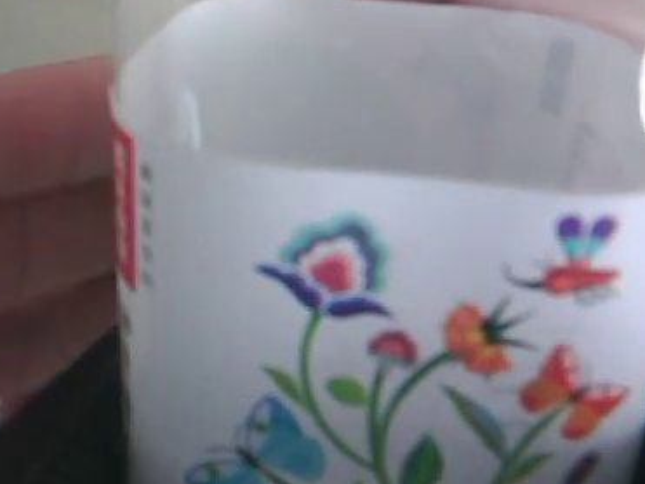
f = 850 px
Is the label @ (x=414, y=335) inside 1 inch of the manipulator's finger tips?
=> No.
